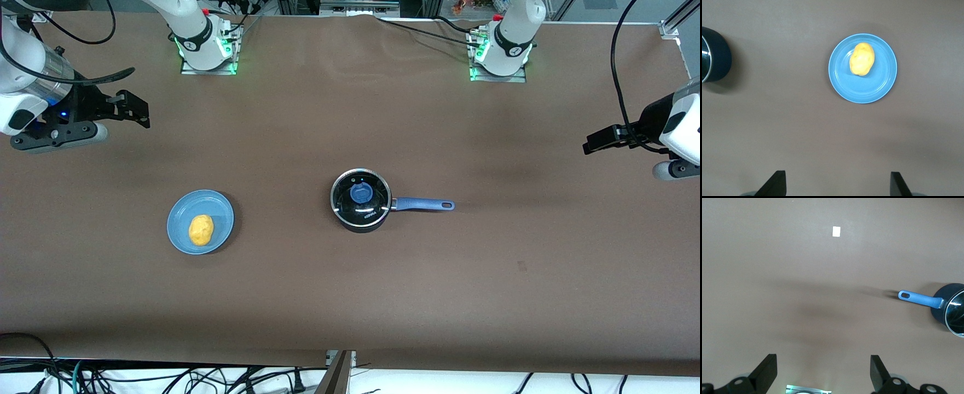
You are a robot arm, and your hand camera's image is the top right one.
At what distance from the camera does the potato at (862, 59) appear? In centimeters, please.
Approximately 48.4 centimeters

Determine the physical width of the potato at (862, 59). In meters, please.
Approximately 0.065 meters

